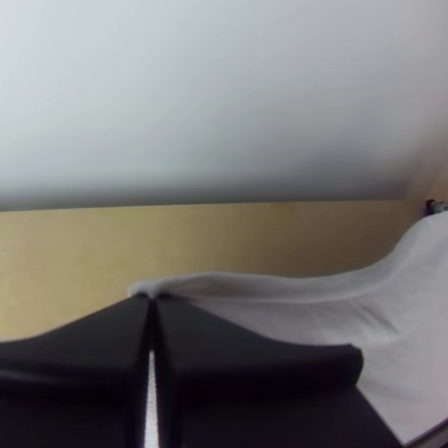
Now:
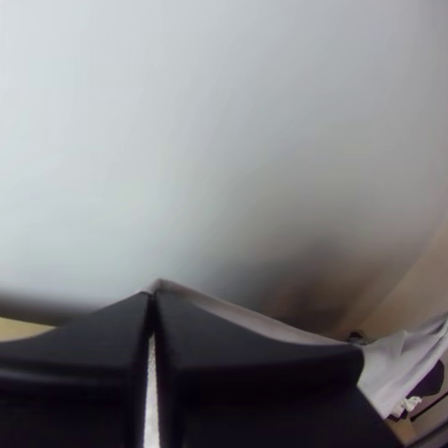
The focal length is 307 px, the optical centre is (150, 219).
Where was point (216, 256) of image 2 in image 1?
[268, 86]
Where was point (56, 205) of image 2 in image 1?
[41, 33]
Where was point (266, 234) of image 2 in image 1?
[323, 55]
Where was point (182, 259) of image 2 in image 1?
[226, 91]
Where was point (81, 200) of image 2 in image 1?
[74, 17]
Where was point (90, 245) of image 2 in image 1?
[97, 84]
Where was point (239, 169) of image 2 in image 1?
out of view
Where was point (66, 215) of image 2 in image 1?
[57, 44]
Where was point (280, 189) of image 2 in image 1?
out of view
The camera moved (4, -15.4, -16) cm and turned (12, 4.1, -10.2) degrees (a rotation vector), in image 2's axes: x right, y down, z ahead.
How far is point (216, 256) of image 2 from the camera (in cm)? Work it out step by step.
Same point in image 1: (268, 86)
Lens distortion: too large to triangulate
Depth ~ 60.9 cm
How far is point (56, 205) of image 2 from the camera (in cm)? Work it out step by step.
Same point in image 1: (41, 33)
Lens distortion: too large to triangulate
Depth ~ 49.4 cm
